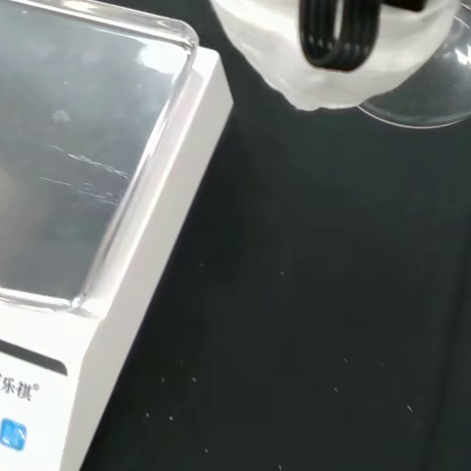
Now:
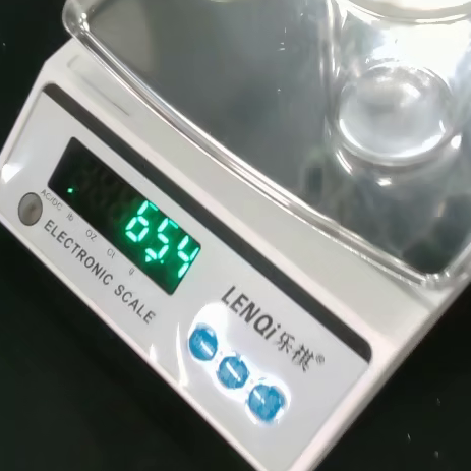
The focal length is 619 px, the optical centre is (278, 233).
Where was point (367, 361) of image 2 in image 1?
[66, 374]
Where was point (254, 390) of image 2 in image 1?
[1, 429]
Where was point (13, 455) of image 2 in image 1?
out of view
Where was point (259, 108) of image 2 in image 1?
out of view
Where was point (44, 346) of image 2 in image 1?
out of view
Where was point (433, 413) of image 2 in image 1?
[161, 390]
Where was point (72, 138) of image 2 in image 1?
out of view
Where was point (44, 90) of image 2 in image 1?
out of view
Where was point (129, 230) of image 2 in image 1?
out of view
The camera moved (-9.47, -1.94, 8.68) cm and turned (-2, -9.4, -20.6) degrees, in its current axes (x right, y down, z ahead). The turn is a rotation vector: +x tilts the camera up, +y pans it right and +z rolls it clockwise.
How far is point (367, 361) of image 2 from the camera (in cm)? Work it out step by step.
Match in image 1: (66, 374)
Lens distortion: small
Without the rotation = (66, 374) rotated by (2, 9.4, 20.6) degrees = (143, 284)
Shift in x = 143 - 367 = -224 px
Pixels from centre = 143 - 278 = -135 px
Depth = (focal length * move right - pixels from centre * move ahead) / shift = (619 * (-9.47) - (-135) * 8.68) / (-224) = (-5861.93 - (-1171.8)) / (-224) = -4690.13 / (-224) = 20.9 cm
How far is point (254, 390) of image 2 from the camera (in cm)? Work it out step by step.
Match in image 1: (1, 429)
Lens distortion: small
Without the rotation = (1, 429) rotated by (2, 9.4, 20.6) degrees = (72, 310)
Shift in x = 72 - 254 = -182 px
Pixels from centre = 72 - 278 = -206 px
Depth = (focal length * move right - pixels from centre * move ahead) / shift = (619 * (-9.47) - (-206) * 8.68) / (-182) = (-5861.93 - (-1788.08)) / (-182) = -4073.85 / (-182) = 22.4 cm
